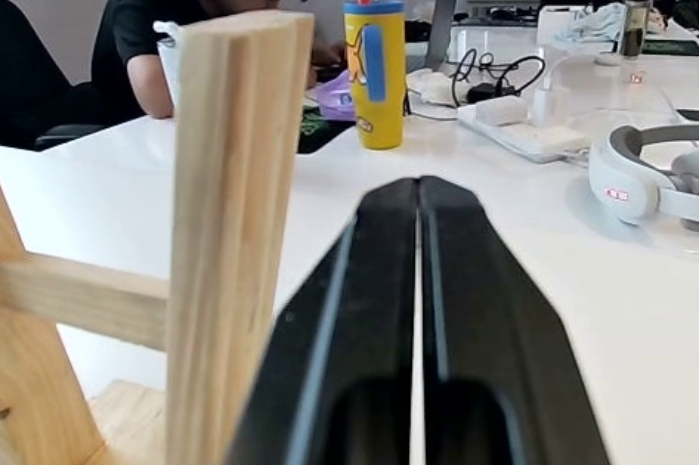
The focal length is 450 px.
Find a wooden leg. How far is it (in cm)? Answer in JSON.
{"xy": [243, 70], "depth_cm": 10.9}
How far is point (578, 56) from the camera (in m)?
1.277
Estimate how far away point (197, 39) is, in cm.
10.6
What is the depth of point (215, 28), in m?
0.107
